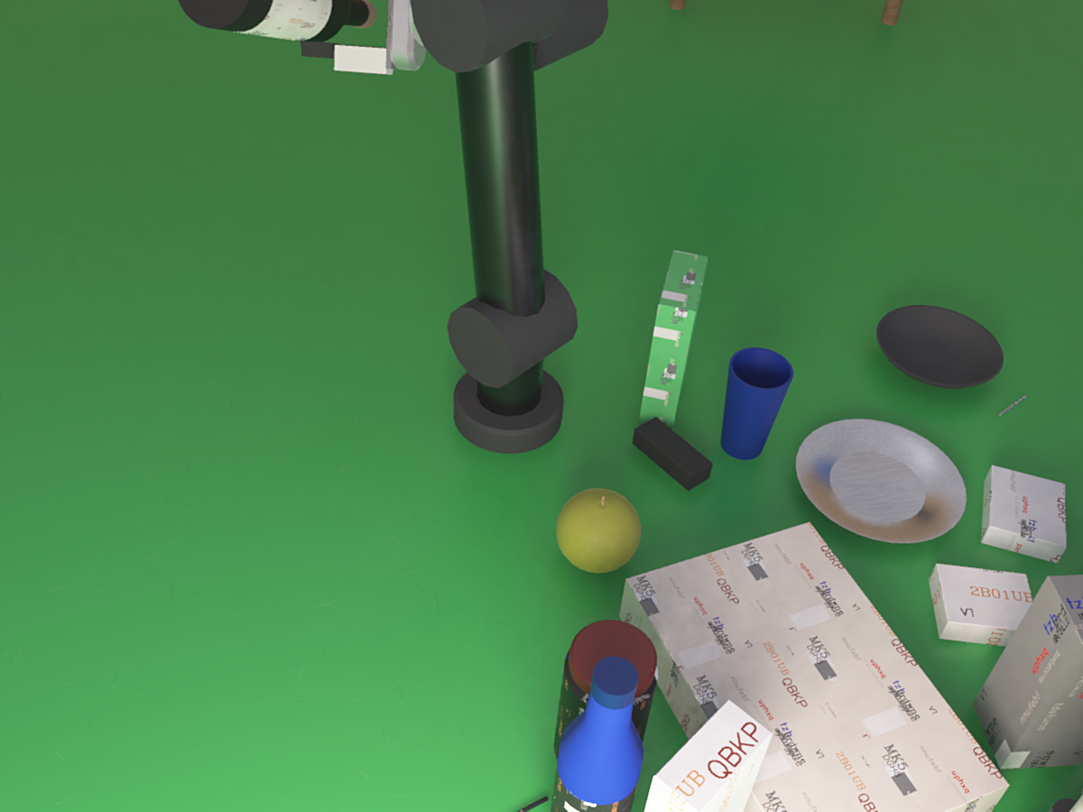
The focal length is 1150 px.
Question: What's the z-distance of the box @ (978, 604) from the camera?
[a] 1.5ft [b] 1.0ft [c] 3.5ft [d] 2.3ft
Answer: c

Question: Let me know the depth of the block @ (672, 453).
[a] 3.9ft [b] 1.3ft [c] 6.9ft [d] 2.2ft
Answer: a

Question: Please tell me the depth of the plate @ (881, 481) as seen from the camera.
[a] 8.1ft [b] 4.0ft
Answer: b

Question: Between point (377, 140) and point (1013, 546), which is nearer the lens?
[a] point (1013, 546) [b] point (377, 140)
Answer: a

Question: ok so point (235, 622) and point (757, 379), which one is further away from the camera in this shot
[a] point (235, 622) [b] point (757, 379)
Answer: b

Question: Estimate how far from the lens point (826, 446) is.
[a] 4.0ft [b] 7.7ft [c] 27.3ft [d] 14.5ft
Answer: a

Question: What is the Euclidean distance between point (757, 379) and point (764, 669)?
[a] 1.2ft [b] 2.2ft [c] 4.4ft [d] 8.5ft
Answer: a

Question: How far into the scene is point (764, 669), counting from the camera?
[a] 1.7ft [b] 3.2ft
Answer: b

